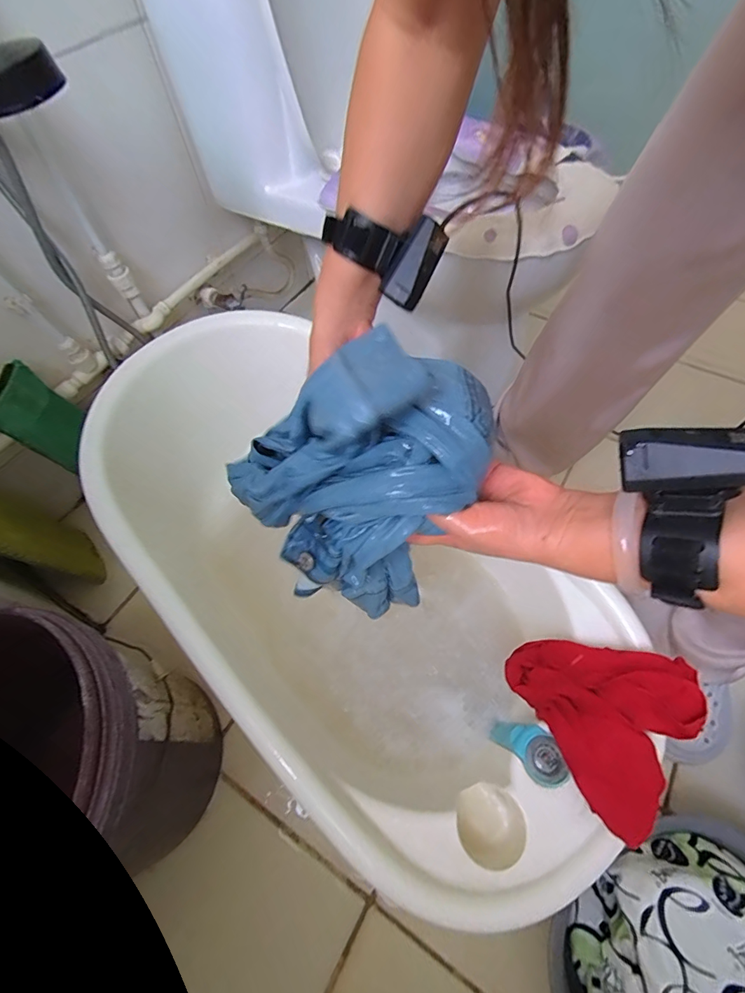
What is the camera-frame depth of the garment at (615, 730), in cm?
46.6
